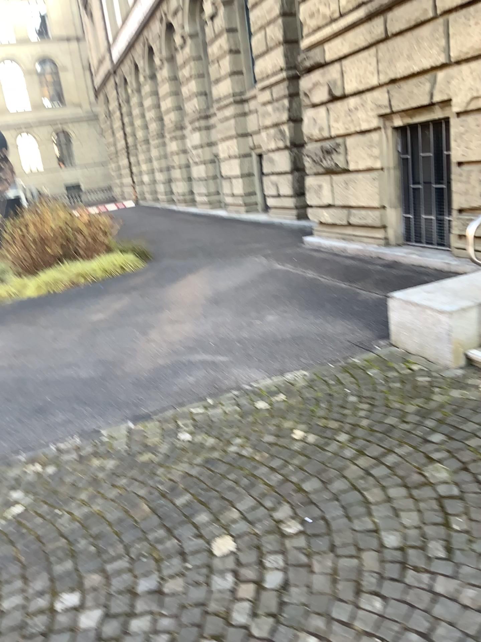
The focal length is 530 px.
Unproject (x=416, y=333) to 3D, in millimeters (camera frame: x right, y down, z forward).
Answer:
(1283, 142, 3873)

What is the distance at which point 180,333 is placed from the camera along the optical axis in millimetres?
4855

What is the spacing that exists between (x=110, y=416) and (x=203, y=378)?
738mm

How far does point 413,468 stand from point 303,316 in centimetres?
248

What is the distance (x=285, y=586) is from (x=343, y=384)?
1806 mm

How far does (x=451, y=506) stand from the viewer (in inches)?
91.0

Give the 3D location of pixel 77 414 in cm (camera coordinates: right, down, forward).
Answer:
(-115, 71, 379)

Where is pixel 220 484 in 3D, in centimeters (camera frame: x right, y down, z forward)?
(-10, 87, 272)

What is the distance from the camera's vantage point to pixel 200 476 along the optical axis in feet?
9.23

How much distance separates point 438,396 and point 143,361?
234 centimetres

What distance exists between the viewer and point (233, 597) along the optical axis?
1988 millimetres

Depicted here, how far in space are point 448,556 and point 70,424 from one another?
2.56 metres

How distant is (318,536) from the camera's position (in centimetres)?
225

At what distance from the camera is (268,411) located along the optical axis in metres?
3.41

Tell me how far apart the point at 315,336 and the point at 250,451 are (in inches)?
67.8

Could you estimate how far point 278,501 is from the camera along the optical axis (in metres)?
2.51

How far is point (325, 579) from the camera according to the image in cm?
202

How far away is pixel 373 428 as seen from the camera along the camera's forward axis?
302cm
